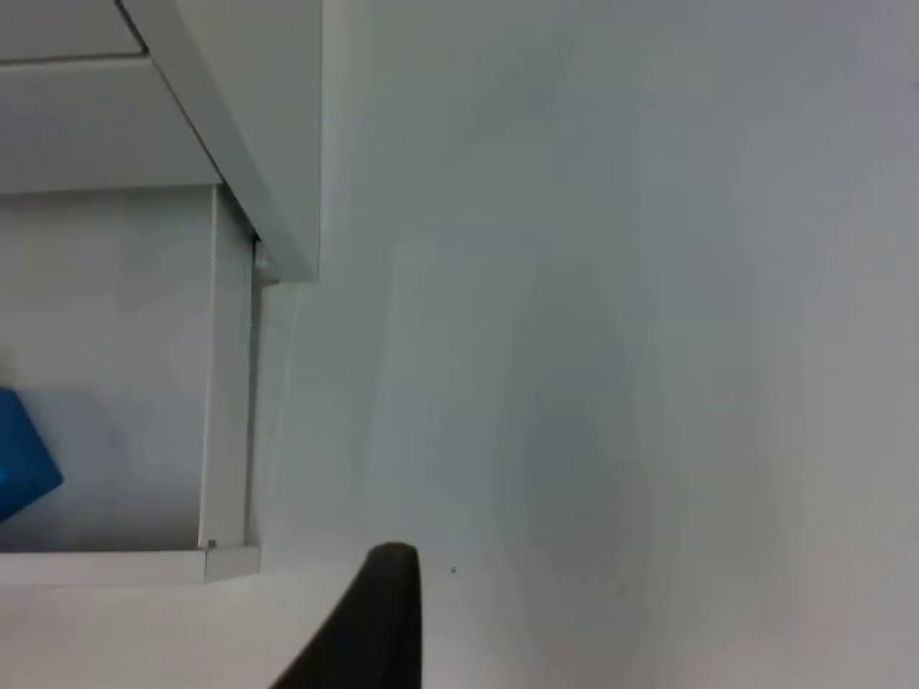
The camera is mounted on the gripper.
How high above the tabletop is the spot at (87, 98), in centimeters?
15.3
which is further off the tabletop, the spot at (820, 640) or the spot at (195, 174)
spot at (195, 174)
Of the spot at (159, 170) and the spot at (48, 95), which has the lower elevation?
spot at (159, 170)
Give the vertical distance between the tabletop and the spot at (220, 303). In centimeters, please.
4.5
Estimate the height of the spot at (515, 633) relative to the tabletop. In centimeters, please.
0.0
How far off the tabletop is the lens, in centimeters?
39.1
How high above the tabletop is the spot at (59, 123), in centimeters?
14.0
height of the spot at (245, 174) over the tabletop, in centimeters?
10.4
